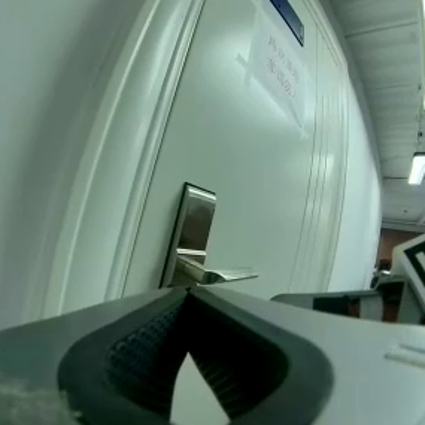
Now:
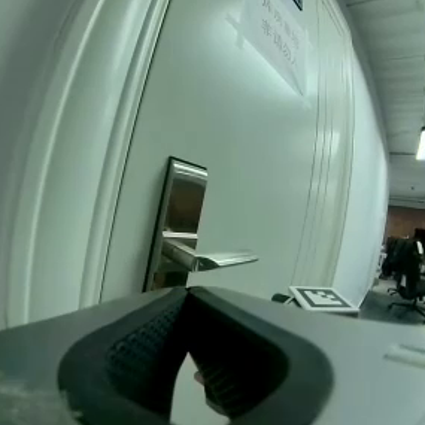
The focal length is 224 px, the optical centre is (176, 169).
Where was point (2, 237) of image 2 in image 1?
[39, 250]
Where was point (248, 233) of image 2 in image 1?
[249, 252]
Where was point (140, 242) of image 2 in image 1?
[157, 258]
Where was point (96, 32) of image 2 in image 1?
[132, 70]
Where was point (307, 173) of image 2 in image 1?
[303, 198]
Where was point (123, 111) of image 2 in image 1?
[149, 140]
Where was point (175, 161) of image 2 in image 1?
[189, 187]
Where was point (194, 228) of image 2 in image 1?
[203, 246]
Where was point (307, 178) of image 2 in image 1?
[303, 202]
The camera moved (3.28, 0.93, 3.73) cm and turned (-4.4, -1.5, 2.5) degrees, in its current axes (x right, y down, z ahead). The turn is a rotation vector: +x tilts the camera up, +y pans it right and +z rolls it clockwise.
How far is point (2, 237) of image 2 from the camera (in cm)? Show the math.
Same point in image 1: (39, 250)
Lens distortion: too large to triangulate
Depth by eye ≈ 17.8 cm
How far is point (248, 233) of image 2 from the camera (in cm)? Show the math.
Same point in image 1: (249, 252)
Lens distortion: too large to triangulate
Depth by eye ≈ 42.5 cm
